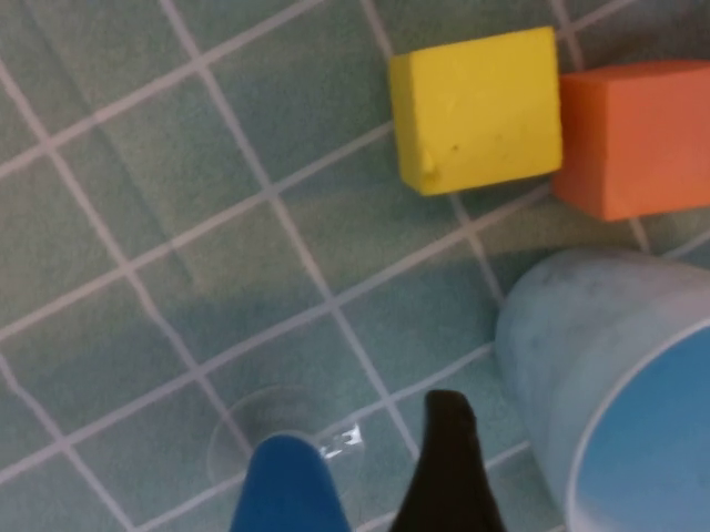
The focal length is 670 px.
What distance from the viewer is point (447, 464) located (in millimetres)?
89

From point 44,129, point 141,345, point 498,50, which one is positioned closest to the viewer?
point 498,50

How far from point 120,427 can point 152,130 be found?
0.308ft

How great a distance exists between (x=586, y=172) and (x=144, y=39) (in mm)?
124

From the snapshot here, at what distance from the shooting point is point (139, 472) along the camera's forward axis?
0.220 m

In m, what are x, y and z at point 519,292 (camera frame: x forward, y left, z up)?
(0.208, -0.050, -0.005)

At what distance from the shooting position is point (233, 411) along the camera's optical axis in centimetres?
21.8

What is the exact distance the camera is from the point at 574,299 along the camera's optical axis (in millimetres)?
176

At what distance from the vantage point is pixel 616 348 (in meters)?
0.147

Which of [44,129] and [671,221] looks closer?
[44,129]

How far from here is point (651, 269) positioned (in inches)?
6.71

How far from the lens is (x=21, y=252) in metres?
0.197

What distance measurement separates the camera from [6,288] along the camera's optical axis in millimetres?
199

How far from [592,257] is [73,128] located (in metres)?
0.152

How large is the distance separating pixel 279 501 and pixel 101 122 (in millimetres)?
115

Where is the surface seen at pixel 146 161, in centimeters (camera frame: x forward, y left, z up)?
(19.3, 6.0, 3.2)

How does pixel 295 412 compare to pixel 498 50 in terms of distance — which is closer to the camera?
pixel 498 50

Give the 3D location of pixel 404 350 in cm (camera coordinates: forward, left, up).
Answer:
(21.8, -1.5, -2.5)

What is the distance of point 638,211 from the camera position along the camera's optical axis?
0.175 meters

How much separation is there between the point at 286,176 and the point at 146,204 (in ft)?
0.135

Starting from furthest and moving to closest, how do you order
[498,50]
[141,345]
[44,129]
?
[141,345]
[44,129]
[498,50]

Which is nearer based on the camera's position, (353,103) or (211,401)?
(353,103)

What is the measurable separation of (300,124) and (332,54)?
21mm
